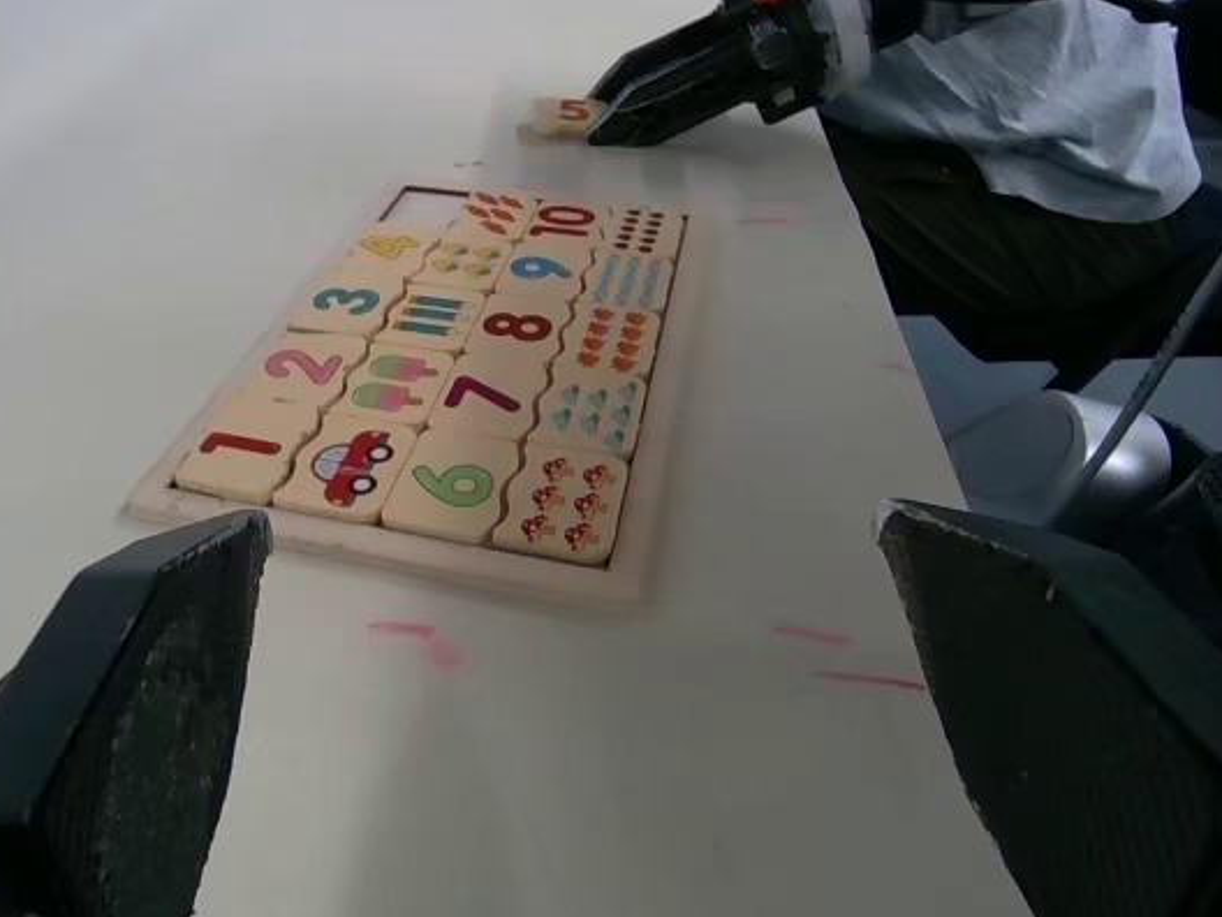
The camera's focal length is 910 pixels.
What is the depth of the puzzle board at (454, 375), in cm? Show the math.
Real span ≈ 12.7 cm
Opposite edges: (259, 341), (674, 414)
Span in the image = √((674 - 259)² + (414 - 341)²) = 421 px
Distance = focal length · real span / span in the image = 910 · 12.7 / 421 = 27.5 cm
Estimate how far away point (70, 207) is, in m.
0.356
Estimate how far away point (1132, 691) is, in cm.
6.4
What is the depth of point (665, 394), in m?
0.259
